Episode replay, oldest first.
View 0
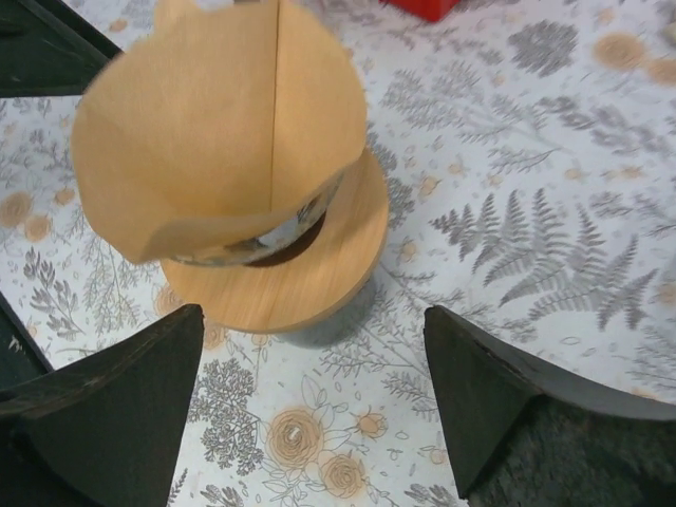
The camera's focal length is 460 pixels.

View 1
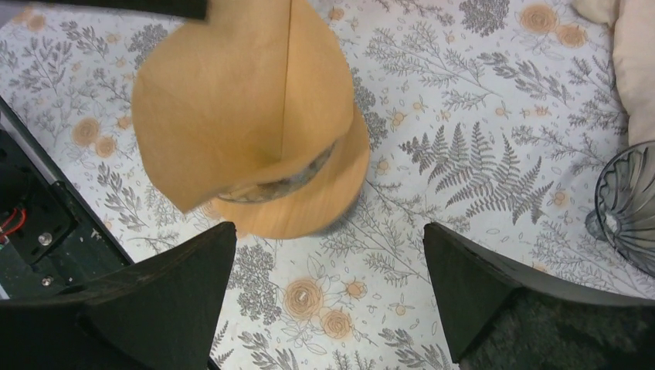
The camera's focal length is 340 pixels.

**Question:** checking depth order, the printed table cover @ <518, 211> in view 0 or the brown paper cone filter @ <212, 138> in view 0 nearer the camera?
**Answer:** The brown paper cone filter is nearer the lens.

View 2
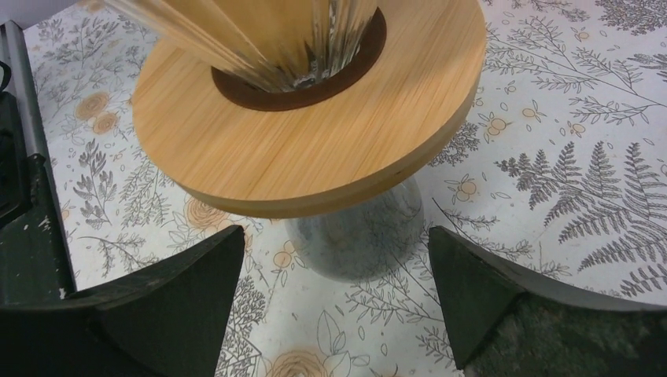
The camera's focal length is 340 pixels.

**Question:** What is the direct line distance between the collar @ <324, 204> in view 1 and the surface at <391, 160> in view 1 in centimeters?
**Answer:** ~16.9 centimeters

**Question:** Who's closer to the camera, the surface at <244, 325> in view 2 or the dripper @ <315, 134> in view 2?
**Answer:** The dripper @ <315, 134> in view 2 is closer to the camera.

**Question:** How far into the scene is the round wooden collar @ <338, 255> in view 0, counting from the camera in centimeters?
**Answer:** 21.3 centimeters, roughly.

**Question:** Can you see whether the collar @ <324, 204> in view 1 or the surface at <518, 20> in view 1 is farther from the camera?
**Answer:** The surface at <518, 20> in view 1 lies farther out.

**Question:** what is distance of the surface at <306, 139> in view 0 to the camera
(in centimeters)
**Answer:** The surface at <306, 139> in view 0 sits about 19.4 centimeters away.

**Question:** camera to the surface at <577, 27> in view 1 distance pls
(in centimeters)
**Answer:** I'd say 37.3 centimeters.

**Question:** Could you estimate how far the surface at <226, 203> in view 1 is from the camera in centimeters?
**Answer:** Around 22.4 centimeters.

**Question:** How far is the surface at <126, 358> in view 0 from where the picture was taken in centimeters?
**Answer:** Close to 9.4 centimeters.

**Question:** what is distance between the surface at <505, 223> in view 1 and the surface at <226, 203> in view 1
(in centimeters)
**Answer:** roughly 26.8 centimeters

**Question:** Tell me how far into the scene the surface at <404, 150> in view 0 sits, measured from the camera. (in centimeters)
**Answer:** The surface at <404, 150> in view 0 sits about 39.4 centimeters away.

